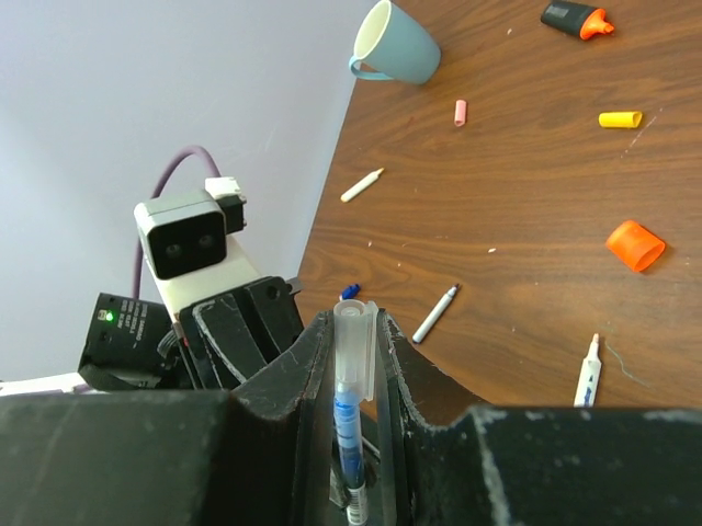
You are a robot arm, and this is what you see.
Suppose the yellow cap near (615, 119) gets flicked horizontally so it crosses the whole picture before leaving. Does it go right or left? left
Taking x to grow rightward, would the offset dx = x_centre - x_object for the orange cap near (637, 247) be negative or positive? negative
